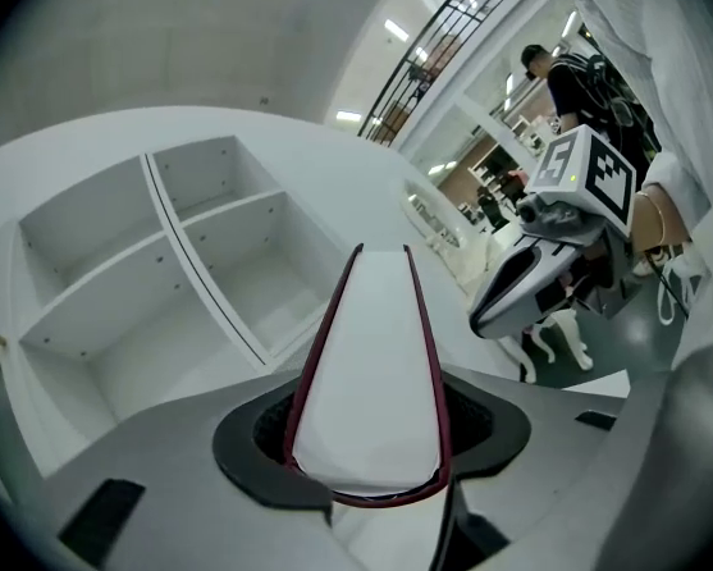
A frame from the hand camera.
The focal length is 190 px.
Say which is more distant from the camera: point 305,131 or point 493,370.
point 305,131
Tell me the distance from the camera to point 457,195.
452.5 centimeters
Could you estimate how far point 451,274 is from the camera?
110.4 centimeters
how far point 493,370 from point 214,325
125.1 centimeters
